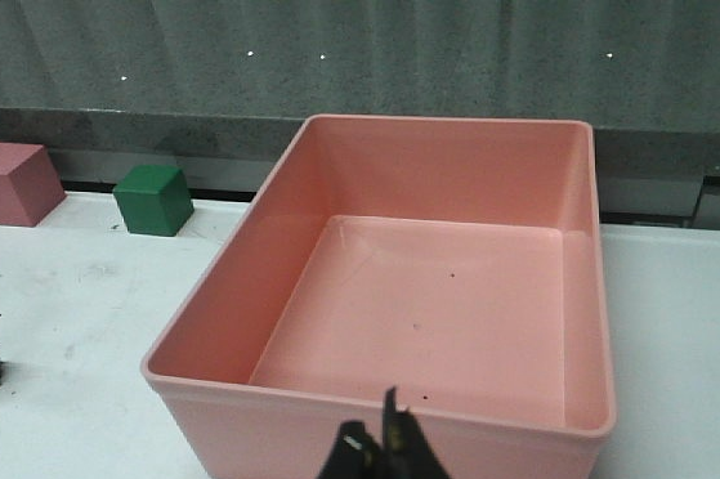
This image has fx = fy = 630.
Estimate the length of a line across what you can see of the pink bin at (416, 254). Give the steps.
Real span ~ 23.8 cm
Edge pixels: (175, 316), (607, 327)
Span in pixels = sqrt((607 - 175)**2 + (327 - 316)**2) = 432 px
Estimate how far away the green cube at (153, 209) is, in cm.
61.2
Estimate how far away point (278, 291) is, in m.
0.502
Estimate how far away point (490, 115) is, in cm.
55.7
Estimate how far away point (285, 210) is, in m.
0.505
